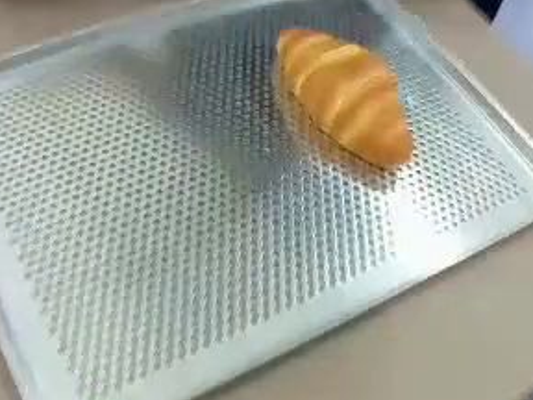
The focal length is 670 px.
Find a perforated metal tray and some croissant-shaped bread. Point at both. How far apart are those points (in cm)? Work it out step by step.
Perforated metal tray: pixel (167, 230), depth ≈ 42.3 cm
Croissant-shaped bread: pixel (339, 82), depth ≈ 45.8 cm
Gap across the image ≈ 15.2 cm
Depth gap = 45.8 − 42.3 = 3.5 cm
Straight-line distance = √(gap across the image² + depth gap²) = √(15.2² + 3.5²) = 15.6 cm
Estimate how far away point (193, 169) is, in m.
0.45
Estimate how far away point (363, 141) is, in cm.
45.9
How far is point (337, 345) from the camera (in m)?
0.40
